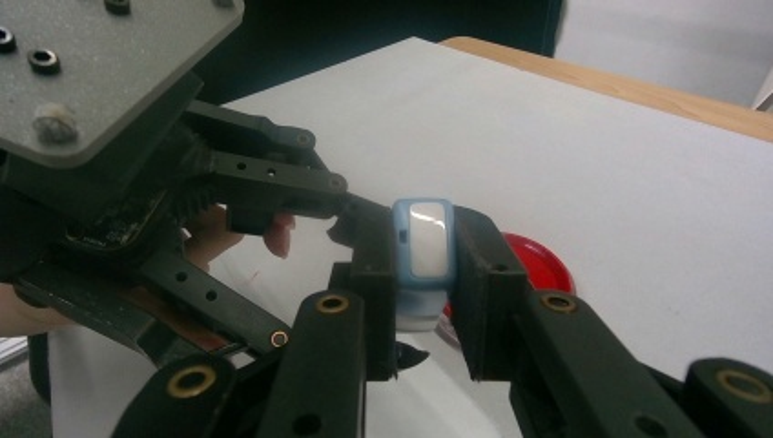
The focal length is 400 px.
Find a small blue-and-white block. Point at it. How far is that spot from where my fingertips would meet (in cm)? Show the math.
Where the fingertips would meet: at (417, 241), depth ≈ 11.2 cm
Small blue-and-white block: at (423, 239), depth ≈ 9.3 cm
Ahead = object depth - fingertip depth = 9.3 - 11.2 = -1.9 cm
Right of the fingertips ≈ 0.0 cm
Down from the fingertips ≈ -0.2 cm
Straight-line distance = √(ahead² + right² + down²) = √((-1.9)² + 0.0² + (-0.2)²) = 1.9 cm
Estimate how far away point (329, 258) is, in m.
0.27
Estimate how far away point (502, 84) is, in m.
0.44
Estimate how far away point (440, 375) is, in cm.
19.8
